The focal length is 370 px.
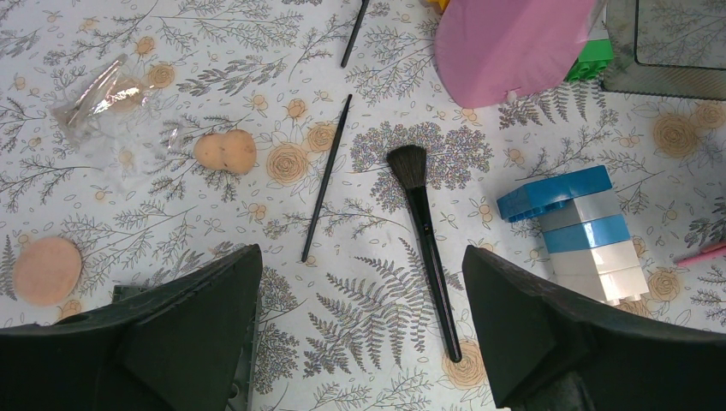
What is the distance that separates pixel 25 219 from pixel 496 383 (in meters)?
0.427

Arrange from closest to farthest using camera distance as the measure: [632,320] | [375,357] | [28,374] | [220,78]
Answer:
1. [28,374]
2. [632,320]
3. [375,357]
4. [220,78]

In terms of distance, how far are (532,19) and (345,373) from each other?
1.000ft

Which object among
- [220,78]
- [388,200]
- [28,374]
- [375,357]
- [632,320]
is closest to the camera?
[28,374]

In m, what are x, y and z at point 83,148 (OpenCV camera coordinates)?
(-0.272, -0.059, 0.352)

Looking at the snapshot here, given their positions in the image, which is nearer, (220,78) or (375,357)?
(375,357)

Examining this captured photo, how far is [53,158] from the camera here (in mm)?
351

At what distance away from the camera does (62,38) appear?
0.375 meters

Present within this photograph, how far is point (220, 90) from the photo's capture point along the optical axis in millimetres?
361

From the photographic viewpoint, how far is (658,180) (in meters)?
0.336

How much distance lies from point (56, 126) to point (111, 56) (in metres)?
0.088

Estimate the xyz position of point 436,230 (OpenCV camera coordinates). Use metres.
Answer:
(0.064, 0.019, 0.331)

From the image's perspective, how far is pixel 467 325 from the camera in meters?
0.317

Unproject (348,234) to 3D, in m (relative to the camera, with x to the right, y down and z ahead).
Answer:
(-0.015, 0.022, 0.333)

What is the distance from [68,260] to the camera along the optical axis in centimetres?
32.9

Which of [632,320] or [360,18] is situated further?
[360,18]

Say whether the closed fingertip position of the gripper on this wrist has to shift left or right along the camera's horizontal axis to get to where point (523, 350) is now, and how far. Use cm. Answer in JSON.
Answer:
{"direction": "right", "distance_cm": 4.3}

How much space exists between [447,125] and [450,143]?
0.018m

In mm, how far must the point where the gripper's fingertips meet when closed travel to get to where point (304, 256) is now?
187

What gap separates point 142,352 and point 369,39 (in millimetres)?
359

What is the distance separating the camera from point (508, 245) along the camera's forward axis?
328 mm

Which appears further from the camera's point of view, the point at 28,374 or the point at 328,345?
the point at 328,345

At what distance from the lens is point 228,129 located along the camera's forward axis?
35.3 centimetres

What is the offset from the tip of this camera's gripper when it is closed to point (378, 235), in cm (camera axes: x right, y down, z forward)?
(1.5, 0.4, 18.3)

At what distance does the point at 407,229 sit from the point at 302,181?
10.6 centimetres

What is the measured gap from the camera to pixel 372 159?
34.5cm

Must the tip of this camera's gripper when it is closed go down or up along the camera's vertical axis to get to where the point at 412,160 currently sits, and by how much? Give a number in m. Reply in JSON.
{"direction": "up", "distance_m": 0.062}
